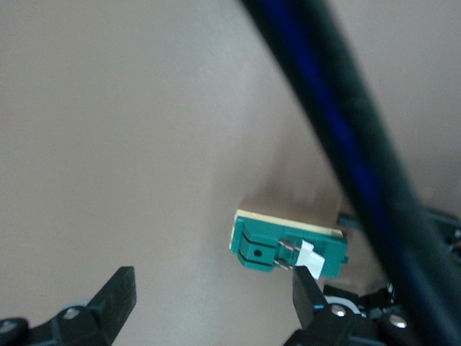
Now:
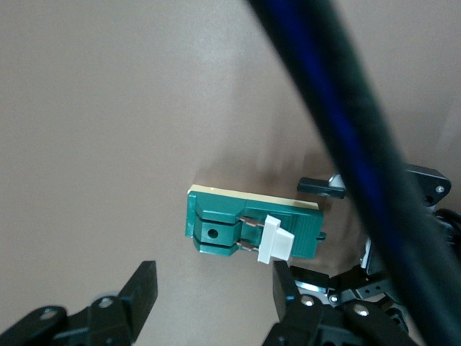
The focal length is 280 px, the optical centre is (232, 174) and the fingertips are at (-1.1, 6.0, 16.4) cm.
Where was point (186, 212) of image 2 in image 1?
[233, 233]
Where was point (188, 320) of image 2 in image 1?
[223, 324]
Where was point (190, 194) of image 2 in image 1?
[238, 218]
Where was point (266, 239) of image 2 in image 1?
[301, 261]
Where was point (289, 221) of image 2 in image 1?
[319, 246]
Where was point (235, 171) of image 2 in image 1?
[274, 201]
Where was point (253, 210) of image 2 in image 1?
[291, 236]
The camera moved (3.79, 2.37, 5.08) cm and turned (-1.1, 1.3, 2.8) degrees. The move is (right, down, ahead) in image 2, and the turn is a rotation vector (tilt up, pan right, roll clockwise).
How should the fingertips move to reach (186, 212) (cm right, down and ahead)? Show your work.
Match in image 1: (233, 233)
Lens distortion: small
With the camera's turn undone = (233, 233) rotated by (1.1, -1.3, -2.8) degrees = (229, 227)
Shift in x = 229 - 186 = 43 px
Pixels from centre = 229 - 232 = -3 px
Depth = (focal length · move right - pixels from centre · move ahead) / shift = (280 · 3.79 - (-3) · 5.08) / 43 = (1061.2 - (-15.24)) / 43 = 1076.44 / 43 = 25.0 cm
Right of the camera = (x - centre x) · depth / focal length = (186 - 232) · 25.0 / 280 = -4.1 cm
Down from the camera = (y - centre y) · depth / focal length = (212 - 174) · 25.0 / 280 = 3.4 cm
Offset = (right, down, depth) - fingertips = (-4.1, 3.4, 25.0) - (-1.1, 6.0, 16.4) = (-3.0, -2.6, 8.6) cm
Between the fingers? no
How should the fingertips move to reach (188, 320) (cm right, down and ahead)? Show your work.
Match in image 1: (223, 324)
Lens distortion: small
With the camera's turn undone = (223, 324) rotated by (1.1, -1.3, -2.8) degrees = (224, 318)
Shift in x = 224 - 188 = 36 px
Pixels from centre = 224 - 232 = -8 px
Depth = (focal length · move right - pixels from centre · move ahead) / shift = (280 · 3.79 - (-8) · 5.08) / 36 = (1061.2 - (-40.64)) / 36 = 1101.84 / 36 = 30.6 cm
Right of the camera ≈ -4.9 cm
Down from the camera ≈ 16.2 cm
Offset = (right, down, depth) - fingertips = (-4.9, 16.2, 30.6) - (-1.1, 6.0, 16.4) = (-3.8, 10.2, 14.2) cm
Between the fingers? no
